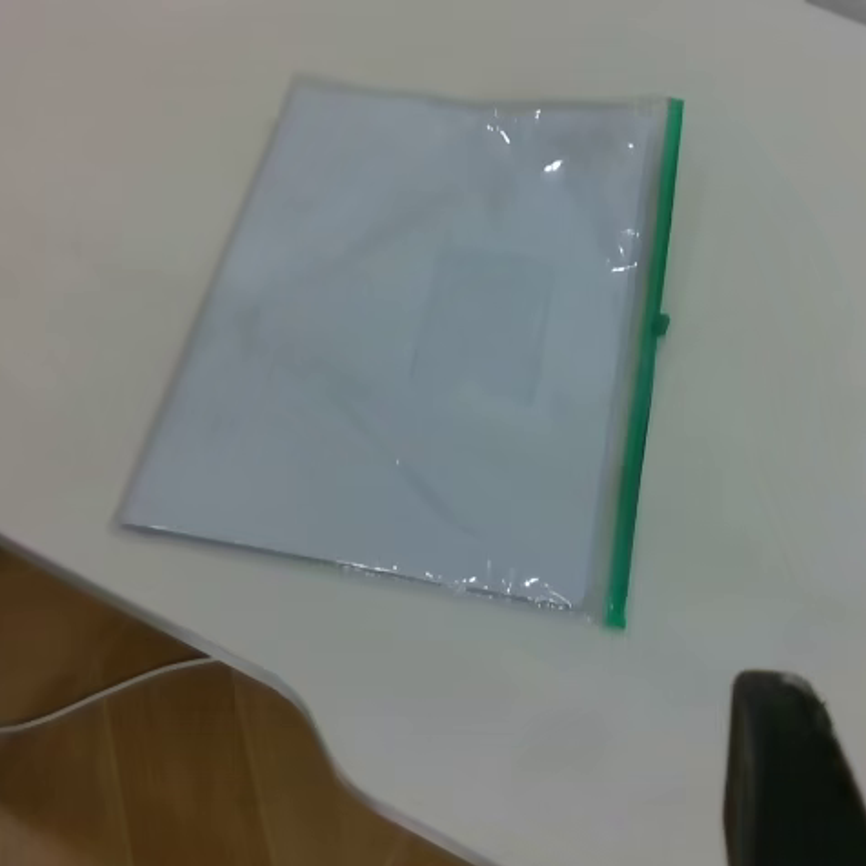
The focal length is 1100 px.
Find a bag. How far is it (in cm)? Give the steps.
Location: (422, 348)
Endpoints: (195, 319), (639, 362)
Span in pixels = sqrt((639 - 195)**2 + (362 - 319)**2) = 446 px
True span ~ 23.2 cm
Distance from the camera = focal length * true span / span in pixels = 1100 * 23.2 / 446 = 57.2 cm
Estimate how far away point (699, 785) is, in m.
0.466
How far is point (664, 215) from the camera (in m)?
0.624
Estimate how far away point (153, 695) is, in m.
1.310
